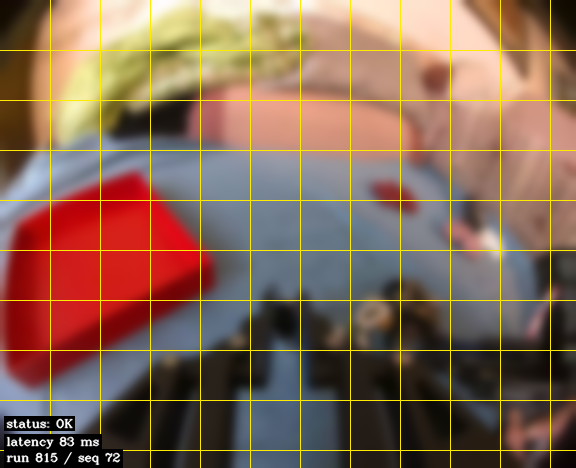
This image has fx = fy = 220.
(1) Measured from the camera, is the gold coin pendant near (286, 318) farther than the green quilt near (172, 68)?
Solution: No.
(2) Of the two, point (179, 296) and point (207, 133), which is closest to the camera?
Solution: Point (179, 296).
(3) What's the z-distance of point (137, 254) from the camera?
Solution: 0.203m.
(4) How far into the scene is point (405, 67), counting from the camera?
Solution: 0.561m.
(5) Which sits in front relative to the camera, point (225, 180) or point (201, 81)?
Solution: Point (225, 180).
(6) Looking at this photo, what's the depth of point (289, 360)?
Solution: 0.153m.
